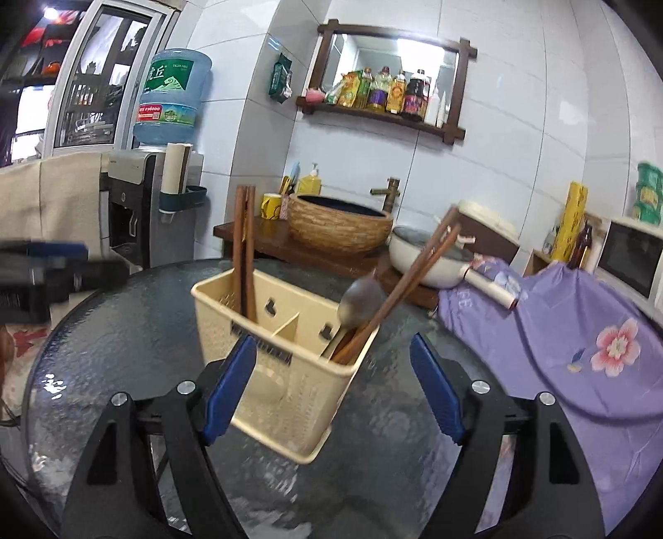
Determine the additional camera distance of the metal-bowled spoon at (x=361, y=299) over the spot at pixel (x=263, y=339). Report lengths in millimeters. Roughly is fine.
The gap is 28 millimetres.
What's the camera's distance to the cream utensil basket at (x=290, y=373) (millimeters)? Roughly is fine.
160 millimetres.
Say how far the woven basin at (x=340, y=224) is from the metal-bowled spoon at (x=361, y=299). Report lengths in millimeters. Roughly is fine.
About 581 millimetres apart.
